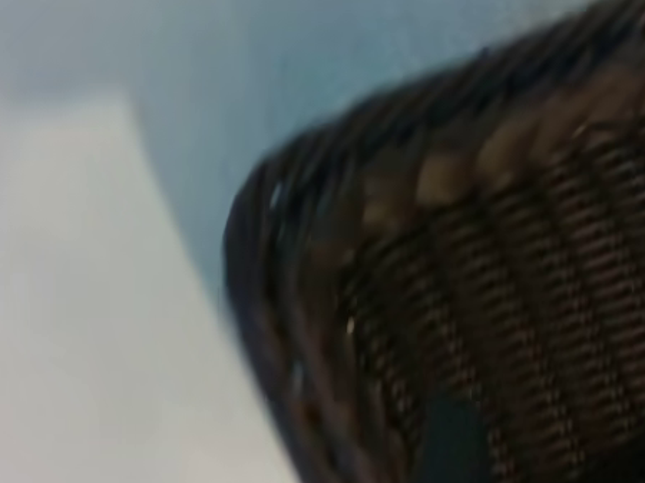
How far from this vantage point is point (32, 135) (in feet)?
0.741

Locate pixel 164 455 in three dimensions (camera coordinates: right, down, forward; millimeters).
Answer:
(-49, 66, 239)

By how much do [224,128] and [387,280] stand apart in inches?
2.88

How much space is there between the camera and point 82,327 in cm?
23.0

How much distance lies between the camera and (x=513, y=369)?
0.835 feet

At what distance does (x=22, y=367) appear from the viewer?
0.228 m

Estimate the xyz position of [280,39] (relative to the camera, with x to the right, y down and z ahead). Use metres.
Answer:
(-0.014, -0.067, 0.244)

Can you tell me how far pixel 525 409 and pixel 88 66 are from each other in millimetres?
182

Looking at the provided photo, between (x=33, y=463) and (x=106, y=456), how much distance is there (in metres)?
0.020

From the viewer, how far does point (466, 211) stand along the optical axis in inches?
9.77

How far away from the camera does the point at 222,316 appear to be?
0.788ft

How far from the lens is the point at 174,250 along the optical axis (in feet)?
0.777

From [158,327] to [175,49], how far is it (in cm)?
8.8

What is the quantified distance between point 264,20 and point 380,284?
9.5cm

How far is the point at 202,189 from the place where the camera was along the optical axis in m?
0.240

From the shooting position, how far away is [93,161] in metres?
0.231

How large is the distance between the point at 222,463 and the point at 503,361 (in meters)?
0.098

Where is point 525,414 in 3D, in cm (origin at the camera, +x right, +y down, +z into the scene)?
(7.0, 6.0, 25.6)
